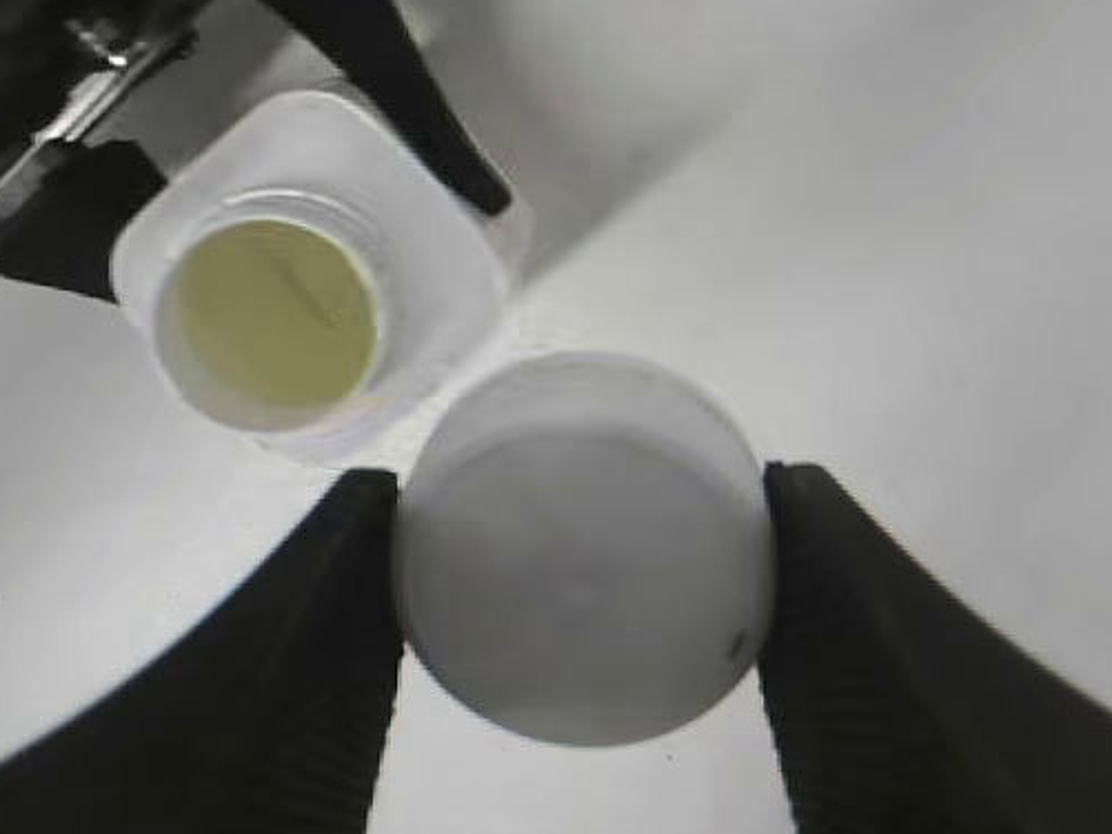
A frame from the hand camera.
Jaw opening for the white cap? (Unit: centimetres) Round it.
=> 4cm
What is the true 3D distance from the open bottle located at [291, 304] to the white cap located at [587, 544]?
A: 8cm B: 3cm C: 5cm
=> A
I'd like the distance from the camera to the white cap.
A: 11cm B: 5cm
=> A
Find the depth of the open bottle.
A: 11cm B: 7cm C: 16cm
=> C
